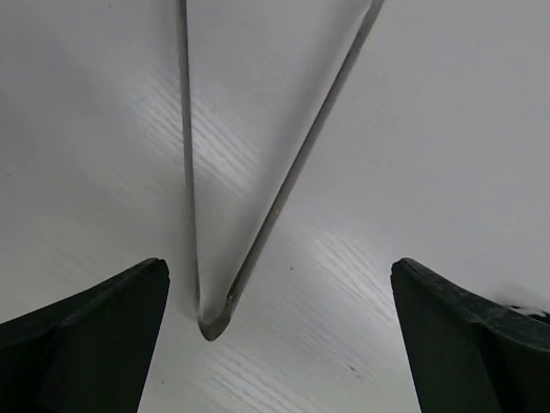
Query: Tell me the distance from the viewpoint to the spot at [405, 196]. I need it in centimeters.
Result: 26.5 cm
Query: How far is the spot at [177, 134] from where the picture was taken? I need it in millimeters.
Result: 238 mm
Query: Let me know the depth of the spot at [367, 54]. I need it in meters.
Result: 0.256 m
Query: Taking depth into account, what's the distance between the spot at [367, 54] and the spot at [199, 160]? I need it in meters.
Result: 0.123 m
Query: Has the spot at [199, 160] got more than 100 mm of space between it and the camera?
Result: Yep
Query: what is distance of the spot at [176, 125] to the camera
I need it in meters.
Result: 0.238 m
